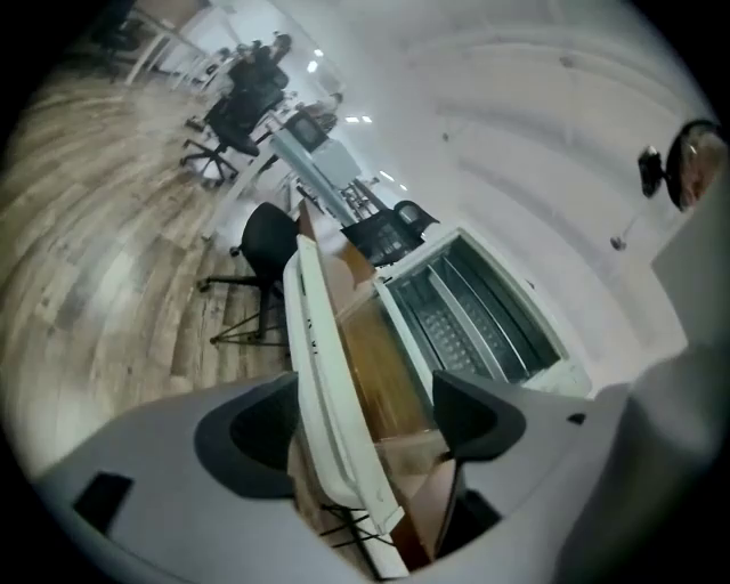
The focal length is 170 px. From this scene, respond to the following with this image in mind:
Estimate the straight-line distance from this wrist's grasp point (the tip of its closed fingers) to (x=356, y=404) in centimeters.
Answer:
4.9

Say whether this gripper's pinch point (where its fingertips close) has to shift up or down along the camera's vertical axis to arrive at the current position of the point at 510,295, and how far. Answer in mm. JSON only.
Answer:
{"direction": "up", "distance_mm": 41}

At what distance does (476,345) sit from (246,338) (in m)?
0.946

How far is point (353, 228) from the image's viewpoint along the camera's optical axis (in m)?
1.055

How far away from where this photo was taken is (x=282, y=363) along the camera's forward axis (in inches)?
34.19

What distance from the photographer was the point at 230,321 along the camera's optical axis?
28.49 inches

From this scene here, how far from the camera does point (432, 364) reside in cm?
33.0

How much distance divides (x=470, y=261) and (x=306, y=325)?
1.202ft

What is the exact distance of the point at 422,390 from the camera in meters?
0.256

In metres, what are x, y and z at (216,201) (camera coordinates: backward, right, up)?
(-1.014, -1.169, 0.698)

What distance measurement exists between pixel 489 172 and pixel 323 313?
446.6 cm

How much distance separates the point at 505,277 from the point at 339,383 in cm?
33.1

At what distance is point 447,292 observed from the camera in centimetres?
33.2

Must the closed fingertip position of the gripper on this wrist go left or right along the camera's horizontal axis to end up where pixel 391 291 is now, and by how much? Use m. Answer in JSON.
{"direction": "right", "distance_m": 0.059}

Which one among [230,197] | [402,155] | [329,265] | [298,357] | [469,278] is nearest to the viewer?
[298,357]

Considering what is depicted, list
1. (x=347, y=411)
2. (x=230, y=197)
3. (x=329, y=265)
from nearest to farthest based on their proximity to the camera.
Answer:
(x=347, y=411)
(x=329, y=265)
(x=230, y=197)

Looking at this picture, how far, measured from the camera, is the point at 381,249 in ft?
2.983

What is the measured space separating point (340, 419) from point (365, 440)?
0.029m

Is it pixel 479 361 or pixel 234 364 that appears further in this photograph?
pixel 234 364

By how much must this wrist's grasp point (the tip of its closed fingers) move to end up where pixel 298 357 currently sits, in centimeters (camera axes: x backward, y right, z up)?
(-4.6, -7.3, -1.3)

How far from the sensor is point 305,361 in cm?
15.3

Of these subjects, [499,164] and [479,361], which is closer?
[479,361]

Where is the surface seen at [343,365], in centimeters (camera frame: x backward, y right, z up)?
(-14.8, -1.9, -6.9)

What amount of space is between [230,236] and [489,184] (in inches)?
181.58

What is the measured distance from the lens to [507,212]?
9.901 ft

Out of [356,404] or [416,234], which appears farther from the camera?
[416,234]

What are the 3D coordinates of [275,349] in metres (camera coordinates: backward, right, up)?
(-0.881, -0.505, -0.339)
